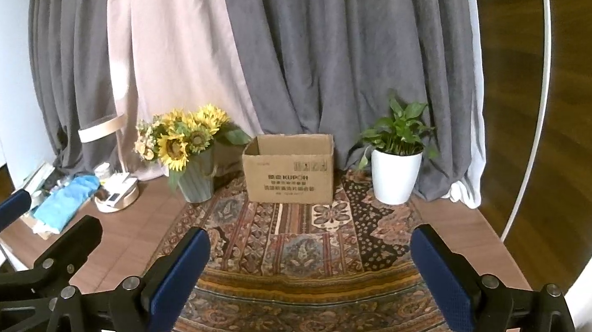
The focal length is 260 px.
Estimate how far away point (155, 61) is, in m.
0.662
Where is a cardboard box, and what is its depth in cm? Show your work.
Pixel: (285, 168)
Endpoints: (243, 169), (333, 169)
Apparent size = 333 − 243 = 90 px
Actual size ≈ 22.9 cm
Distance = focal length × actual size / apparent size = 260 × 22.9 / 90 = 66.2 cm
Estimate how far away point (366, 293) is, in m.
0.413
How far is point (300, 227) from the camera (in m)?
0.602
